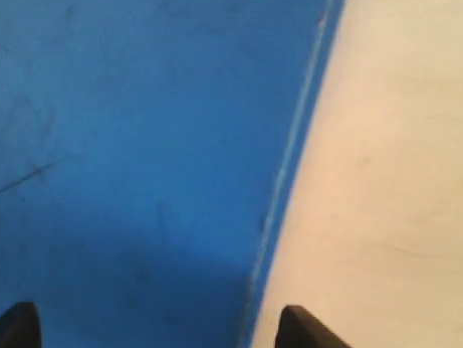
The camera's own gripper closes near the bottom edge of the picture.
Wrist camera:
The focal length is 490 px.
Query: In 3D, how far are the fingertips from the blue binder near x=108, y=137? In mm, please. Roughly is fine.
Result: 64 mm
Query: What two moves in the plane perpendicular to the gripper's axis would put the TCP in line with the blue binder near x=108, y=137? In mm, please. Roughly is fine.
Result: left 15 mm, then up 39 mm
